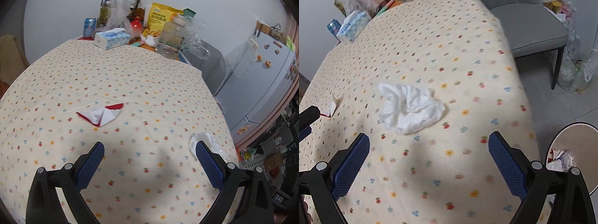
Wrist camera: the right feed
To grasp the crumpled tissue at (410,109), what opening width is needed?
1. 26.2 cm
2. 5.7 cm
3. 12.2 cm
2. 5.7 cm
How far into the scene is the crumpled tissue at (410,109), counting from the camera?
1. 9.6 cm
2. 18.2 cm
2. 18.2 cm
